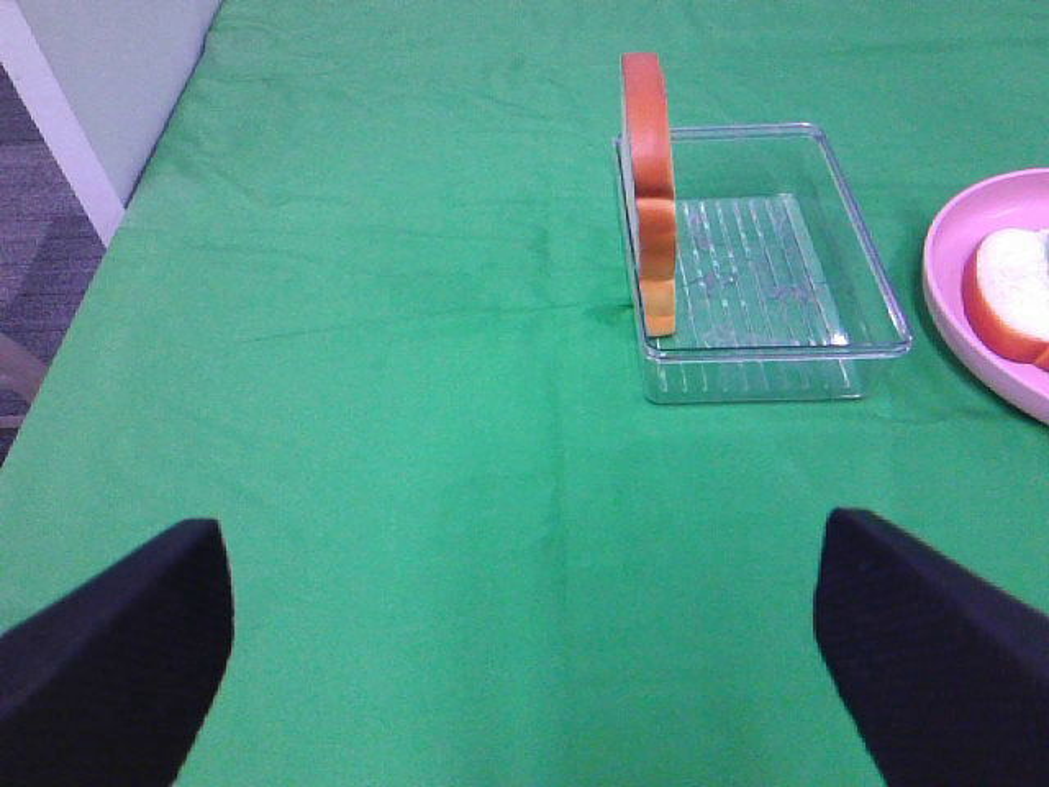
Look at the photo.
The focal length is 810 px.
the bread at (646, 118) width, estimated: 2.2 centimetres
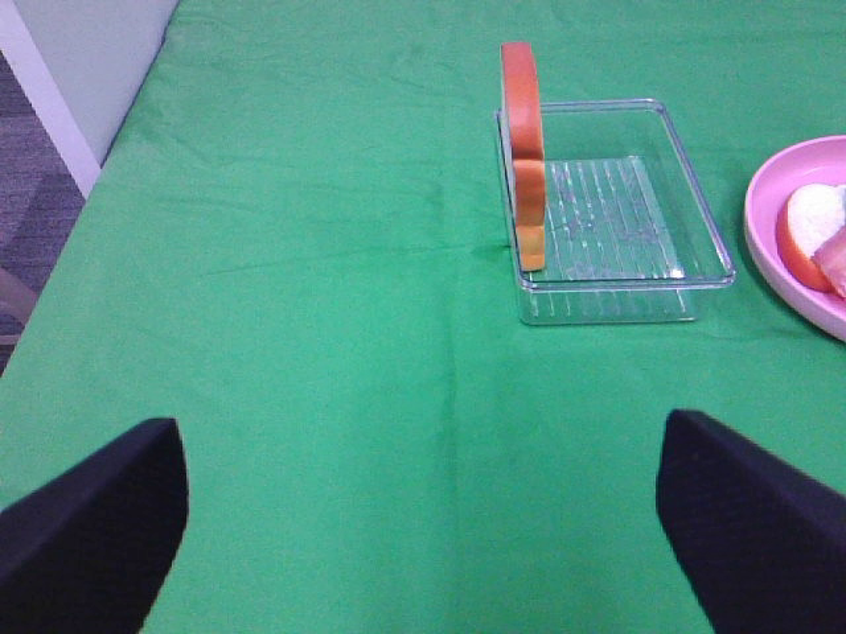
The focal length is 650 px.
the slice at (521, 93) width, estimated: 2.1 centimetres
